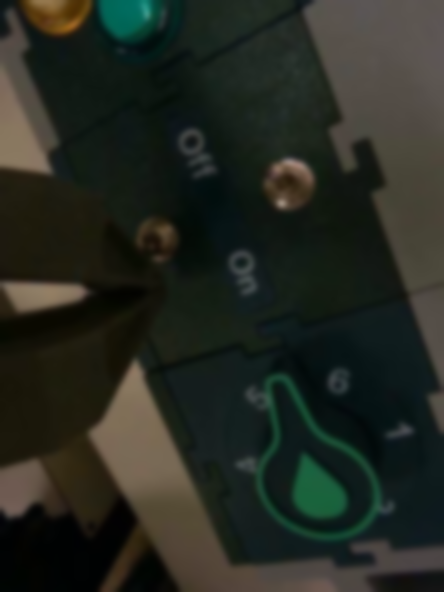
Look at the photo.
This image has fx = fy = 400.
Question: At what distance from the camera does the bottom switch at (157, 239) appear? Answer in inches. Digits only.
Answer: 6.1

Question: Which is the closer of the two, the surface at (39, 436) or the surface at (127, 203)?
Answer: surface at (39, 436)

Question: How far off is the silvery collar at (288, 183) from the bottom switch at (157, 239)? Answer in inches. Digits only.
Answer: 2.1

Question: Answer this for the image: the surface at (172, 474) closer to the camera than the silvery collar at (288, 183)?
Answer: no

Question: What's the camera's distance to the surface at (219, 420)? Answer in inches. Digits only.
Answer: 6.8

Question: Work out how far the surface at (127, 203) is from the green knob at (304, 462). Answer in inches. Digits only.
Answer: 4.5

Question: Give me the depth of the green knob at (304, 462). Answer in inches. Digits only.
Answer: 5.6

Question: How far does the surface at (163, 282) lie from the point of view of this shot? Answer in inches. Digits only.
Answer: 5.3

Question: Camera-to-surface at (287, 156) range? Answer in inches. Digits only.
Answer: 5.3

